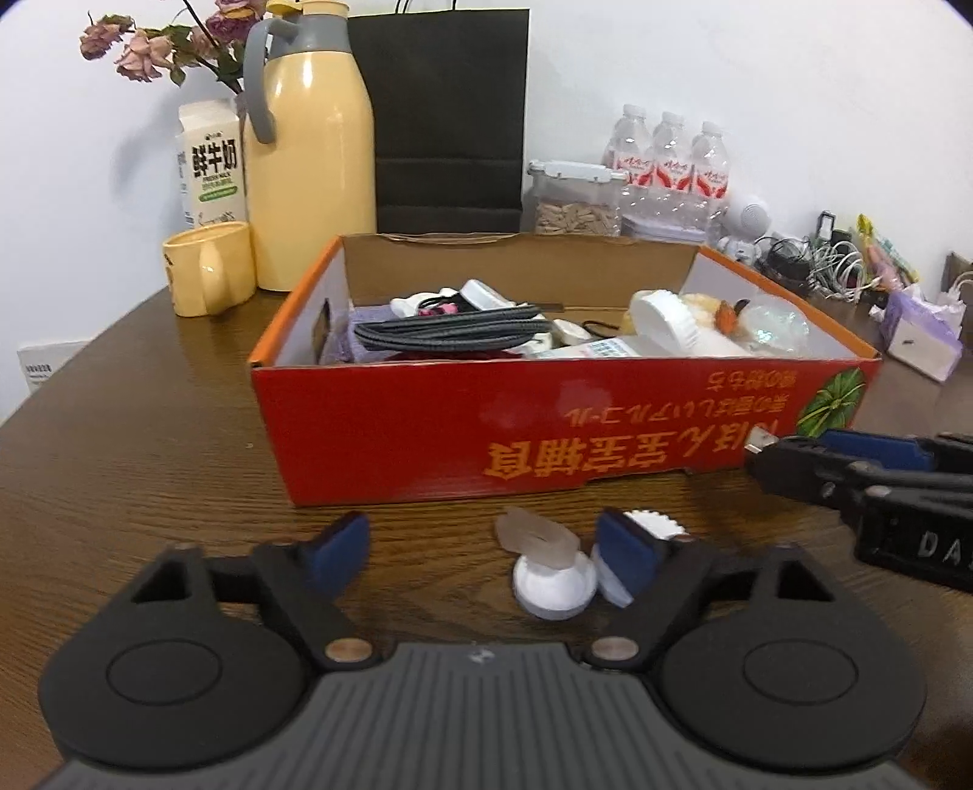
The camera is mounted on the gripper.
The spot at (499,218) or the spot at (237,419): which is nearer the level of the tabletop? The spot at (237,419).
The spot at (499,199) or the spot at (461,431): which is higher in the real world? The spot at (499,199).
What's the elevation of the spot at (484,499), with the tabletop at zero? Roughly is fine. 0cm.
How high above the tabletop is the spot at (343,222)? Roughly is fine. 7cm.
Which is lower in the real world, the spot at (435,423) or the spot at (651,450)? The spot at (651,450).
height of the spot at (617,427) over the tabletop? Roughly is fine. 4cm.
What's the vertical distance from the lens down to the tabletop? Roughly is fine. 15cm.
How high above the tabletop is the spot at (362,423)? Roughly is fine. 5cm.
